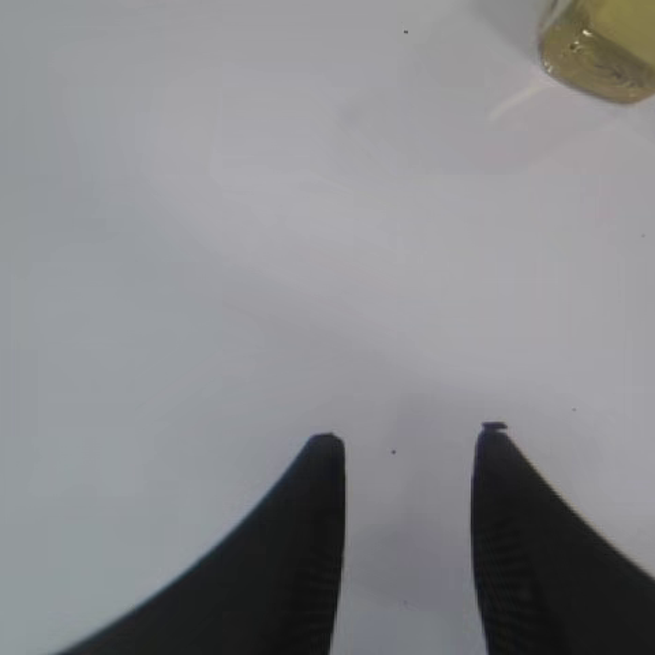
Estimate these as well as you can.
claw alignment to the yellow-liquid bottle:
8.5cm to the right; 7.1cm up
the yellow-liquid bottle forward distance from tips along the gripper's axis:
18.8cm
